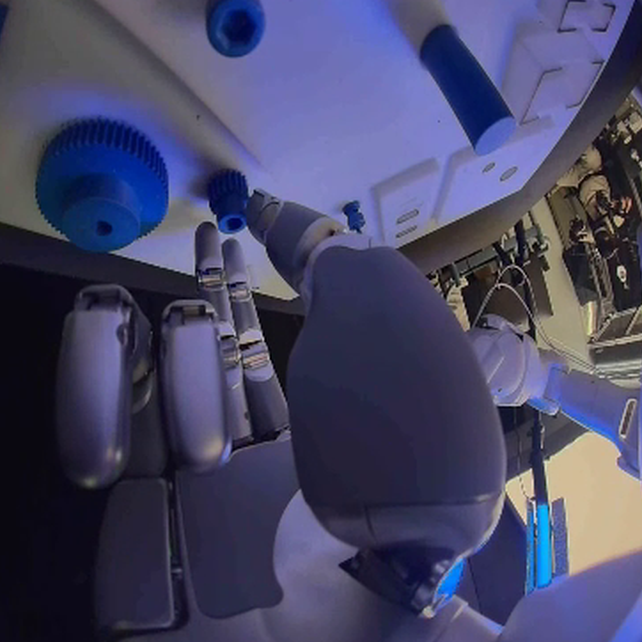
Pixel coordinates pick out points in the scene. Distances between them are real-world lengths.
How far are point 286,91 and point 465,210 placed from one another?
272 mm

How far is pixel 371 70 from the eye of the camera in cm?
7.2

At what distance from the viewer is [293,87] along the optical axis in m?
0.07

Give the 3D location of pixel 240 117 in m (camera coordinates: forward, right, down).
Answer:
(0.074, -0.029, -0.061)

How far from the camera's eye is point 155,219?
0.09m

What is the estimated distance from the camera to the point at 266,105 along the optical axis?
0.07m

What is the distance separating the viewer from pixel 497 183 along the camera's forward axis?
20.4cm

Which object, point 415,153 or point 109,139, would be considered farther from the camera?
point 415,153

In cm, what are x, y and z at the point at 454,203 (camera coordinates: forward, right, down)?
(22.0, 14.3, -9.6)

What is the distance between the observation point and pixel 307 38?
5.5 centimetres

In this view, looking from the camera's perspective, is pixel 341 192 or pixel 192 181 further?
pixel 341 192

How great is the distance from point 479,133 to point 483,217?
1.206ft

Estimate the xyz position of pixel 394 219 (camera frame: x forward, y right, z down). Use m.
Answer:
(0.209, 0.069, -0.075)

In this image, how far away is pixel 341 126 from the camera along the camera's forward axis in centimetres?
9.7

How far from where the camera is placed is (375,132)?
0.351ft

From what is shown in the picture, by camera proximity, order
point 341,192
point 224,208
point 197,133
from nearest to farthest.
point 197,133 → point 224,208 → point 341,192

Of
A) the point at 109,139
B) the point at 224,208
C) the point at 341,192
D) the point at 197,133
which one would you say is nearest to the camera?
the point at 109,139

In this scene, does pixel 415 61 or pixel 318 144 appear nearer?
pixel 415 61

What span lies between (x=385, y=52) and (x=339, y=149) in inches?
1.94

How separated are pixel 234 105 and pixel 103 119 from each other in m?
0.05

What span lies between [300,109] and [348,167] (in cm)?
5.9

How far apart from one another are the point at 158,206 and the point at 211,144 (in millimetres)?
34

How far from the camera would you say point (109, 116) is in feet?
0.17
